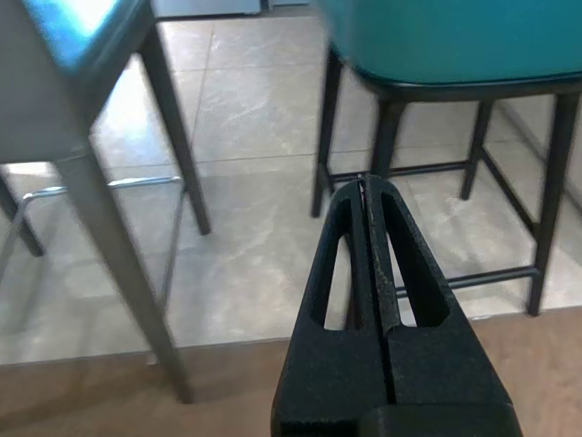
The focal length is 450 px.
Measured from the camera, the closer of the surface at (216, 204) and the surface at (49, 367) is the surface at (49, 367).
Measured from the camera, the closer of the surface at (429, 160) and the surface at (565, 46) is the surface at (565, 46).
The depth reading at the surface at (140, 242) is 1147 millimeters.
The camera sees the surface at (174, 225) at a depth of 1154 millimeters.
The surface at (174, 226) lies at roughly 1154 millimeters from the camera.
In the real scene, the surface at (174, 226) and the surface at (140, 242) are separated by 88 millimeters, point to point.
